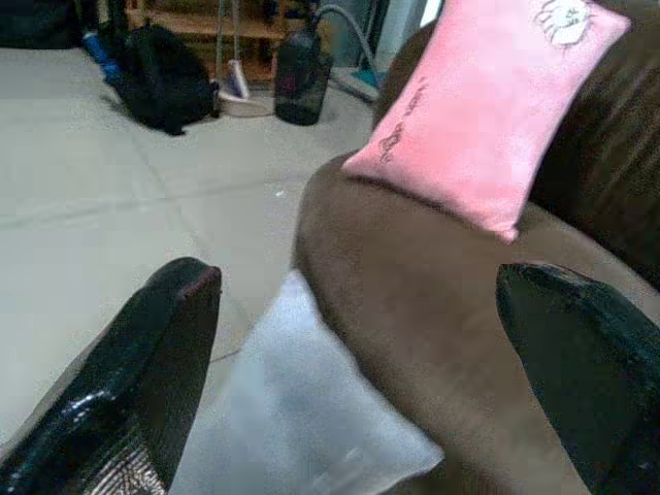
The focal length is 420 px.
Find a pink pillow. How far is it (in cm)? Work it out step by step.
Position in the image: (461, 141)
Endpoints: (421, 60), (554, 131)
Apparent size = √((554 - 421)² + (131 - 60)²) = 151 px
True size ≈ 22.2 cm
Distance = focal length · true size / apparent size = 420 · 22.2 / 151 = 61.7 cm
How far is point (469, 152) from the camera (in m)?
0.575
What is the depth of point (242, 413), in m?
0.455
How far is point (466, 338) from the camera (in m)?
0.443
